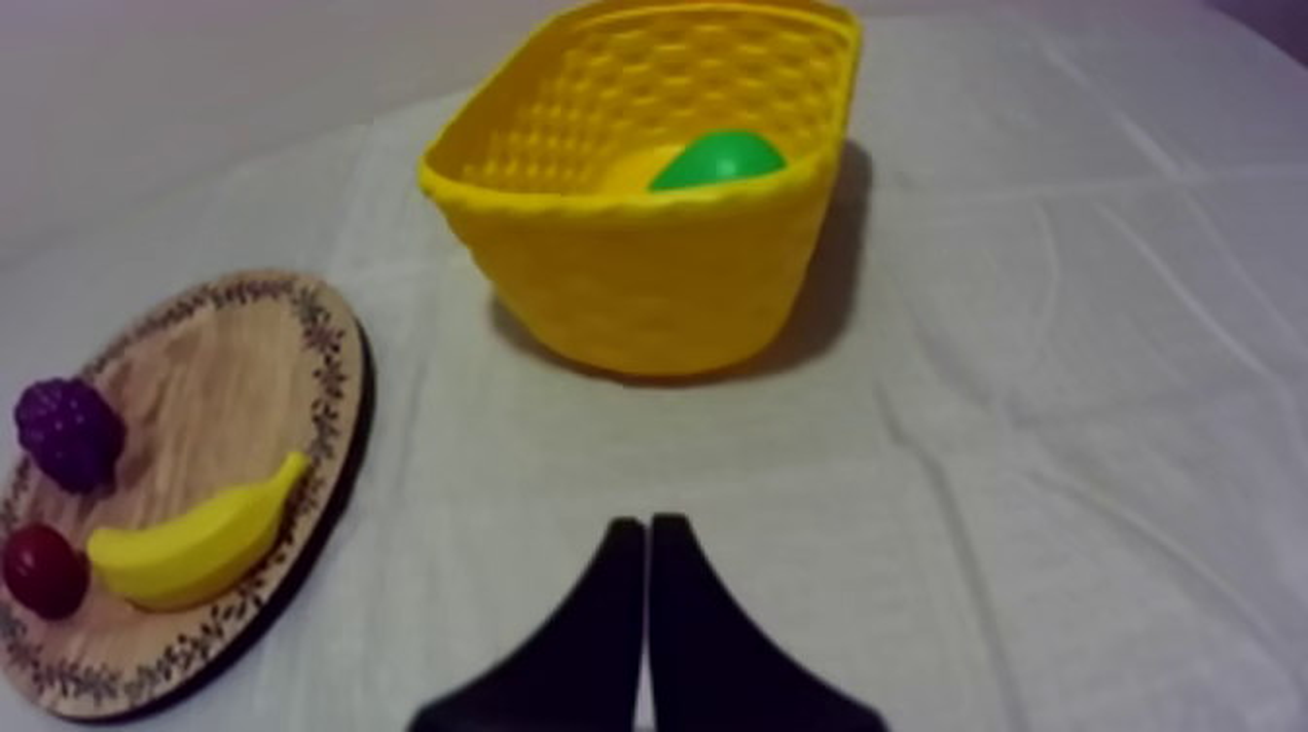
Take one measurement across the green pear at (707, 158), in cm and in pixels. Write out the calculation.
Actual size ≈ 5.5 cm
Endpoints: (667, 165), (774, 148)
Size in the image = √((774 − 667)² + (165 − 148)²) = 108 px
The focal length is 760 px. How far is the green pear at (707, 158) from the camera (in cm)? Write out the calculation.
Depth = focal length × actual size ÷ size in the image = 760 × 5.5 ÷ 108 = 38.7 cm
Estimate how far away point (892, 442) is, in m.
0.30
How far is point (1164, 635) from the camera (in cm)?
22.3
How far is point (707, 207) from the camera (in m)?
0.25
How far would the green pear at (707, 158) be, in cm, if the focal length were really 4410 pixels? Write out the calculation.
Depth = focal length × actual size ÷ size in the image = 4410 × 5.5 ÷ 108 = 224.6 cm
